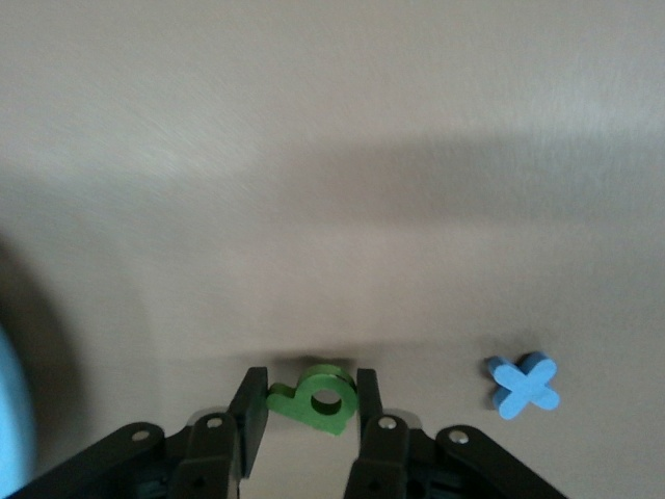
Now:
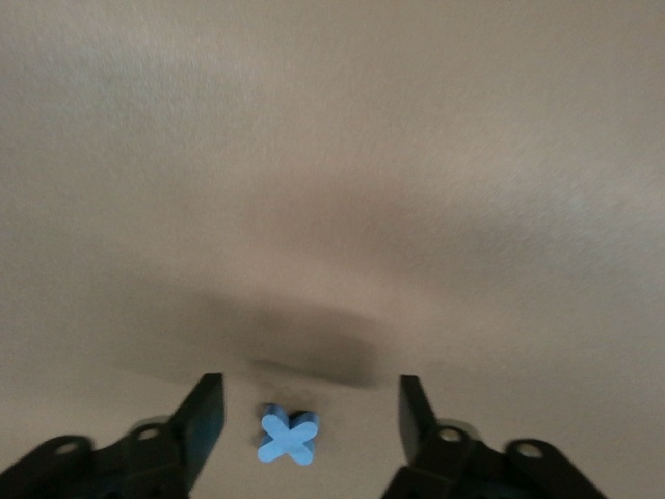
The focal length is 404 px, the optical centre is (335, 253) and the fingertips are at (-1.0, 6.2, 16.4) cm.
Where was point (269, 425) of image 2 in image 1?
[504, 377]
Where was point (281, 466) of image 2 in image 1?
[528, 417]
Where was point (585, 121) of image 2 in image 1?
out of view
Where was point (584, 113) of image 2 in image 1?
out of view
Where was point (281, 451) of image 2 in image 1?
[524, 402]
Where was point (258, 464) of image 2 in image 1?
[503, 423]
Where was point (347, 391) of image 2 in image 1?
[569, 316]
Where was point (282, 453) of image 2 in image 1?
[525, 404]
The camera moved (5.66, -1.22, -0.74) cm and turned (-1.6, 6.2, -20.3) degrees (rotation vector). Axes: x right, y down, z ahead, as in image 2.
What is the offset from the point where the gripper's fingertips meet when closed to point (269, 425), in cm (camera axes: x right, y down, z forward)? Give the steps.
Same point in image 1: (504, 377)
Lens distortion: small
With the camera's turn undone = (504, 377) rotated by (1.6, -6.2, 20.3) degrees = (406, 402)
Disparity in x = 406 - 269 = 137 px
Pixels from centre = 406 - 335 = 71 px
Depth = (focal length * move right - pixels from centre * move ahead) / disparity = (404 * 5.66 - 71 * (-0.74)) / 137 = (2286.64 - (-52.54)) / 137 = 2339.18 / 137 = 17.1 cm
Right of the camera = (x - centre x) * depth / focal length = (269 - 335) * 17.1 / 404 = -2.8 cm
Down from the camera = (y - centre y) * depth / focal length = (425 - 253) * 17.1 / 404 = 7.3 cm
Offset = (right, down, depth) - fingertips = (-2.8, 7.3, 17.1) - (-1.0, 6.2, 16.4) = (-1.8, 1.1, 0.7) cm
Is that point where the fingertips would close? maybe
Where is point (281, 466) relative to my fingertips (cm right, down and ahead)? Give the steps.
Same point in image 1: (528, 417)
Lens distortion: small
With the camera's turn undone = (528, 417) rotated by (1.6, -6.2, 20.3) degrees = (413, 445)
Disparity in x = 413 - 281 = 132 px
Pixels from centre = 413 - 335 = 78 px
Depth = (focal length * move right - pixels from centre * move ahead) / disparity = (404 * 5.66 - 78 * (-0.74)) / 132 = (2286.64 - (-57.72)) / 132 = 2344.36 / 132 = 17.8 cm
Right of the camera = (x - centre x) * depth / focal length = (281 - 335) * 17.8 / 404 = -2.4 cm
Down from the camera = (y - centre y) * depth / focal length = (466 - 253) * 17.8 / 404 = 9.4 cm
Offset = (right, down, depth) - fingertips = (-2.4, 9.4, 17.8) - (-1.0, 6.2, 16.4) = (-1.4, 3.2, 1.4) cm
Is that point where the fingertips would close? no
